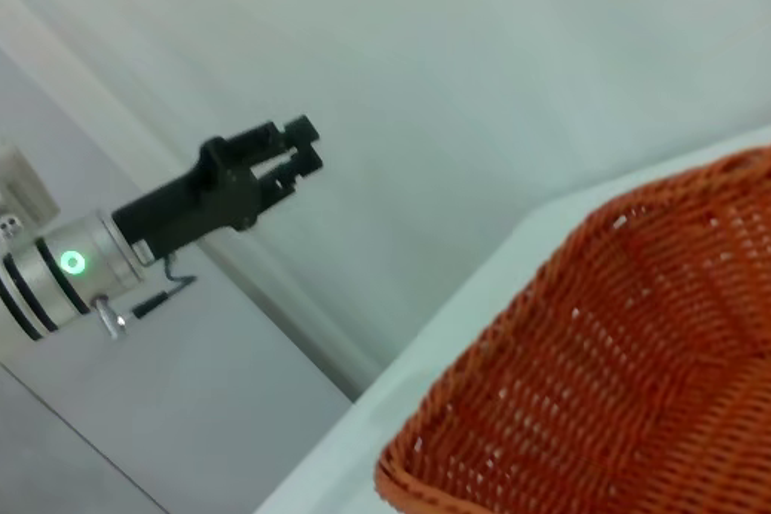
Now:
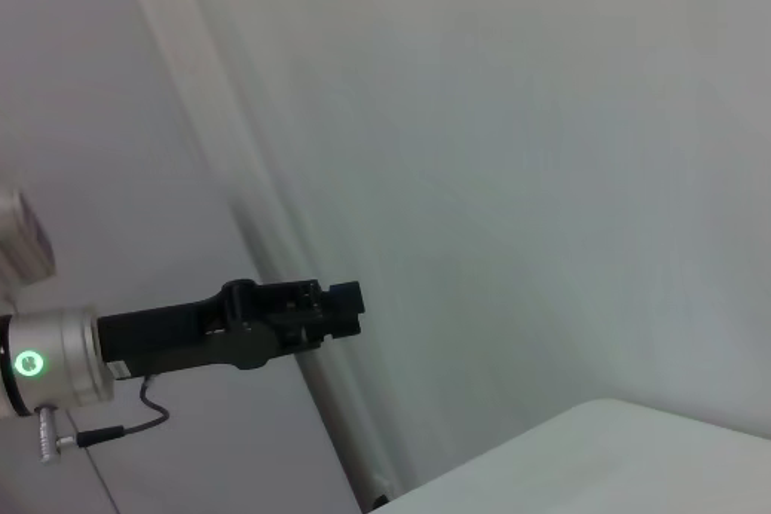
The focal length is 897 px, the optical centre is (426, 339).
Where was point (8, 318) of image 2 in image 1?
[40, 238]
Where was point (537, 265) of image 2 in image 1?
[445, 119]
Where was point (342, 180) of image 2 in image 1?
hidden
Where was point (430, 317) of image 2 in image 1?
[378, 221]
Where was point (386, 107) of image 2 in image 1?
[270, 46]
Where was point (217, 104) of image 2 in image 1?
[121, 125]
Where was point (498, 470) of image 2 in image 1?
[473, 289]
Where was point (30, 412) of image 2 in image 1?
[88, 307]
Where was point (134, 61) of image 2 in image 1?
[33, 111]
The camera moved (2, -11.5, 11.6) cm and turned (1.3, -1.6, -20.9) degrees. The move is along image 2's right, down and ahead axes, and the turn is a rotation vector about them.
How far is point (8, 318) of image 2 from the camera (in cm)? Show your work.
Match in image 1: (40, 238)
Lens distortion: small
Without the rotation = (40, 238) rotated by (-1.3, 1.6, 20.9) degrees = (127, 135)
Shift in y = 135 - 318 = -183 px
Pixels from centre = 135 - 339 = -204 px
Depth = (focal length * move down - pixels from centre * move ahead) / shift = (897 * (-11.5) - (-204) * 11.6) / (-183) = (-10315.5 - (-2366.4)) / (-183) = -7949.1 / (-183) = 43.4 cm
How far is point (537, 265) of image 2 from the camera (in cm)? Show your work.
Match in image 1: (445, 119)
Lens distortion: small
Without the rotation = (445, 119) rotated by (-1.3, 1.6, 20.9) degrees = (543, 165)
Shift in y = 165 - 265 = -100 px
Pixels from centre = 165 - 339 = -174 px
Depth = (focal length * move down - pixels from centre * move ahead) / shift = (897 * (-11.5) - (-174) * 11.6) / (-100) = (-10315.5 - (-2018.4)) / (-100) = -8297.1 / (-100) = 83.0 cm
